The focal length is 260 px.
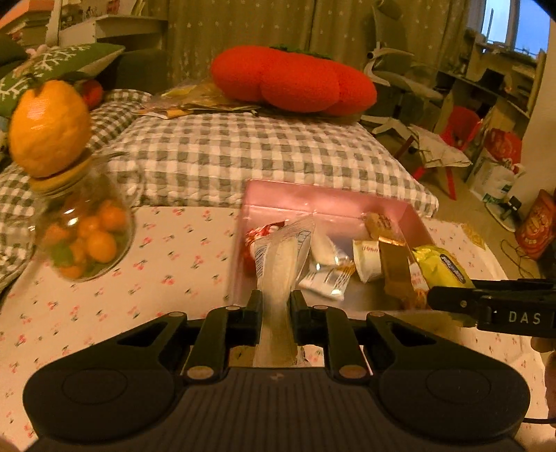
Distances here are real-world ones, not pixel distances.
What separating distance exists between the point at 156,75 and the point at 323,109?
0.554 metres

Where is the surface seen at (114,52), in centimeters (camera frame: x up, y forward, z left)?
(49.5, 46.1, 43.5)

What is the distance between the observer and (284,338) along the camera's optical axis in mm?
140

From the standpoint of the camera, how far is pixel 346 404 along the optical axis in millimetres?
47

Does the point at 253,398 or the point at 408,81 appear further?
the point at 408,81

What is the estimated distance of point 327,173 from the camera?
1.259 feet

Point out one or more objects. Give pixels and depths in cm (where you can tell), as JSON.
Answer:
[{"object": "red plush pillow", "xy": [292, 83], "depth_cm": 39.2}, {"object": "red wrapper", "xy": [259, 233]}, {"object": "cherry-print cloth", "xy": [173, 278], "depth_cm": 27.4}, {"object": "gold bar", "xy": [390, 257], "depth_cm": 30.1}, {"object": "yellow packet", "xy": [441, 267], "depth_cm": 17.9}, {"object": "pink box", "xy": [312, 194], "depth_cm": 36.7}]

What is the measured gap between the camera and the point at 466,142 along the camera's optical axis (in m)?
1.036

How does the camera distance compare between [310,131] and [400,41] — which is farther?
[400,41]

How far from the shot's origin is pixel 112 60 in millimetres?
475

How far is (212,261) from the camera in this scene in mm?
298

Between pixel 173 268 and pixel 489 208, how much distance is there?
178.9cm

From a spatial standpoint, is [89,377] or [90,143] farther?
[90,143]

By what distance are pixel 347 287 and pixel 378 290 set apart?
4.1 centimetres

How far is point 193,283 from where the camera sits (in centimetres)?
27.4

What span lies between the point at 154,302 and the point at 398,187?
410 mm

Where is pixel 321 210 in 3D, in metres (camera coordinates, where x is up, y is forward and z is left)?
(0.038, 0.383, -0.069)

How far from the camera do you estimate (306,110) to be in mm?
449
